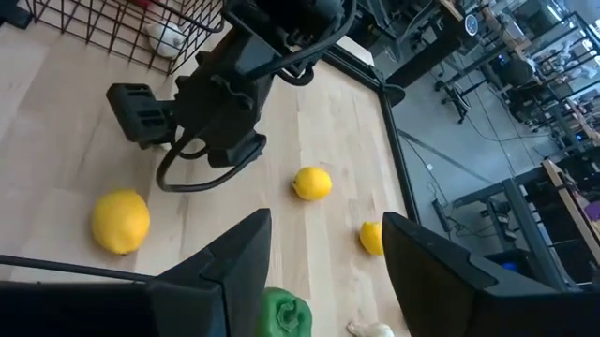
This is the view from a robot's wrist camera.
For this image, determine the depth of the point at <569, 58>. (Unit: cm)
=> Roughly 386.2 cm.
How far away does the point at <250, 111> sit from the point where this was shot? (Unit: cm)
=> Roughly 23.0 cm.
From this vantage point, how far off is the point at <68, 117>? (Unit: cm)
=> Roughly 33.9 cm.
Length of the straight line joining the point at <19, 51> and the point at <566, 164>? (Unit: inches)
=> Roughly 143.4 in.
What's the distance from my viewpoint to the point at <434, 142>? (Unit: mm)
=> Roughly 3342 mm.
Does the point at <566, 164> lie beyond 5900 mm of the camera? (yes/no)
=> No.
